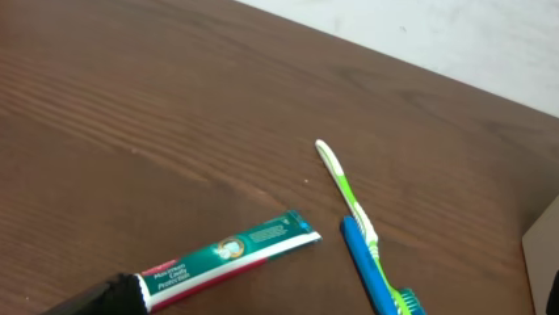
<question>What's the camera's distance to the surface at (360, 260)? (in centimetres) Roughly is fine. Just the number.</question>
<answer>29</answer>
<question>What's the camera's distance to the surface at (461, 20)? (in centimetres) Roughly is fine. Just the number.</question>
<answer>53</answer>
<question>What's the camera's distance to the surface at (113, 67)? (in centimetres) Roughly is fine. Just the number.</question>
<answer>42</answer>
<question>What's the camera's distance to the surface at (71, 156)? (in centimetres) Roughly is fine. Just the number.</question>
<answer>32</answer>
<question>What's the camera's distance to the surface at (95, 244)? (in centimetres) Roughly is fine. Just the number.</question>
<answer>27</answer>
